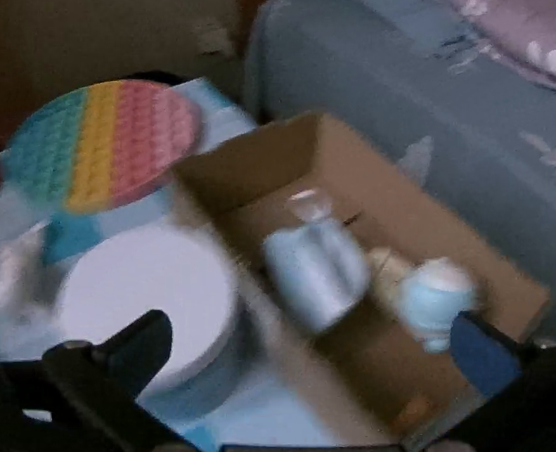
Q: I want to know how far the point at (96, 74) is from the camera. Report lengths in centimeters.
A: 113.3 cm.
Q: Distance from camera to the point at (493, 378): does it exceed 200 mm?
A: No.
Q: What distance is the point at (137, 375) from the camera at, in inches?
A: 4.9 in.
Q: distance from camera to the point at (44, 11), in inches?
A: 37.2 in.
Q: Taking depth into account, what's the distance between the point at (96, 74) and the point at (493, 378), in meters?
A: 1.232 m.
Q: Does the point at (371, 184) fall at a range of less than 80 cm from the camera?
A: Yes.
